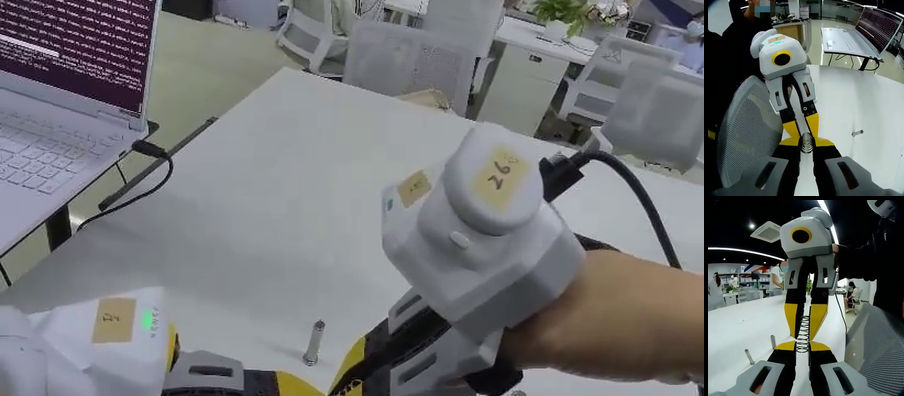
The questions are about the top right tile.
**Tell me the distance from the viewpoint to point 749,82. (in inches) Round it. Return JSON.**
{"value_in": 7}

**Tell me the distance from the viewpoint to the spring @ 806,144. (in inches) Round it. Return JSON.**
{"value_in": 4}

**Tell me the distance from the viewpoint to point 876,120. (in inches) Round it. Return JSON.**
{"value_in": 10}

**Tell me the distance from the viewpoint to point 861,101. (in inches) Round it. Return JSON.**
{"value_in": 12}

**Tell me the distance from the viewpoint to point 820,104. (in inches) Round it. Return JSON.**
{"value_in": 12}

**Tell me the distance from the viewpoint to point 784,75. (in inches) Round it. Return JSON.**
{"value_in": 6}

